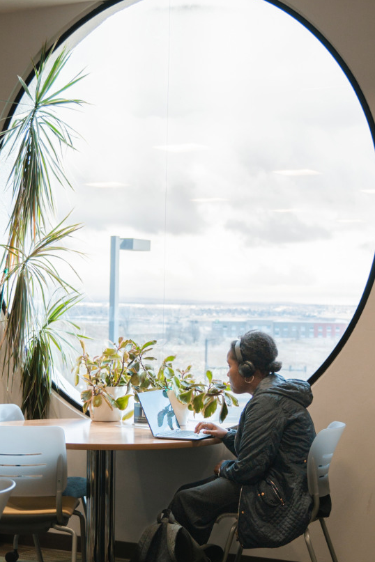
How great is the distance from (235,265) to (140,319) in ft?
2.33

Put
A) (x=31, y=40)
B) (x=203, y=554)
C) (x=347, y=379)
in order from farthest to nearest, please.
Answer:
1. (x=31, y=40)
2. (x=347, y=379)
3. (x=203, y=554)

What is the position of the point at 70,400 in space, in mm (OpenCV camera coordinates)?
(-713, 723, 5270)

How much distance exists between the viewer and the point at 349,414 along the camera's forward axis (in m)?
4.52

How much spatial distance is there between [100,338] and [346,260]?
5.37ft

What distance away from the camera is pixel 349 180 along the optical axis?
4.80 meters

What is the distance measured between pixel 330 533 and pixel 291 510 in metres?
0.79

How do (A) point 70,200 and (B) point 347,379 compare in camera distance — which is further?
(A) point 70,200

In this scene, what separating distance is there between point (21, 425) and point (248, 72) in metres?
2.40

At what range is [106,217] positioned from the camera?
18.1 feet

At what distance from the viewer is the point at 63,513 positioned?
383 cm

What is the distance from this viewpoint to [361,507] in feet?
14.6

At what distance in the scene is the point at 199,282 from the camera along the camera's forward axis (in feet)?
17.1

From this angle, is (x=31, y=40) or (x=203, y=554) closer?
(x=203, y=554)

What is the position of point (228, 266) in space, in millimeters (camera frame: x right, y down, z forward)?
(240, -86, 5142)

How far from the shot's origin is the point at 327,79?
4.88 meters

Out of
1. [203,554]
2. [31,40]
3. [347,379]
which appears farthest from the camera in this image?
[31,40]

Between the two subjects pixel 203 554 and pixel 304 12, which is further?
pixel 304 12

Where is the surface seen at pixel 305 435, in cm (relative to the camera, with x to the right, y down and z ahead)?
(54, 71, 395)

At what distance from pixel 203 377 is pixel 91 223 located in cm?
125

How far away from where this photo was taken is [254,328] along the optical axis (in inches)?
199

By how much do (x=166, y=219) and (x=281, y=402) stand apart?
174cm

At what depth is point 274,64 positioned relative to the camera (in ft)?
16.6
